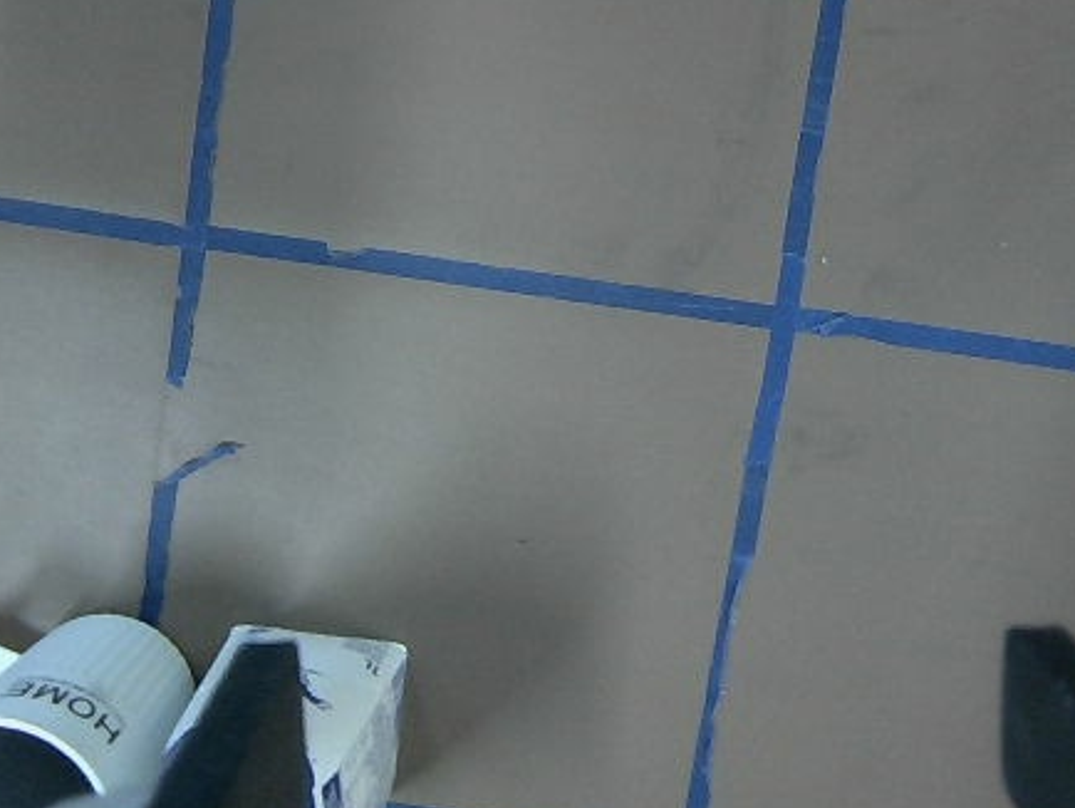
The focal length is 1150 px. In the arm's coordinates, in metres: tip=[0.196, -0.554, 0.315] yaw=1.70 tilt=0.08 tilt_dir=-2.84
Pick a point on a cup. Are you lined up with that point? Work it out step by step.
Cup: at (73, 715)
Spot straight below the gripper: (603, 357)
Offset right in the image ~ -0.193 m
Offset up in the image ~ -0.115 m
Image right, in the arm's axes = (cos(yaw), sin(yaw)) = (cos(1.70), sin(1.70)) = (-0.129, 0.992)
Image up, in the arm's axes = (-sin(yaw), cos(yaw)) = (-0.992, -0.129)
Move = offset right * image right + offset up * image up = -0.193 * (-0.129, 0.992) + (-0.115) * (-0.992, -0.129) = (0.139, -0.177) m
Goal = tip + move = (0.196, -0.554) + (0.139, -0.177) = (0.335, -0.731) m
Length of the move = sqrt(0.139**2 + (-0.177)**2) = 0.225 m
Lined up (within 0.02 m)? 0.225 >= 0.02, so no
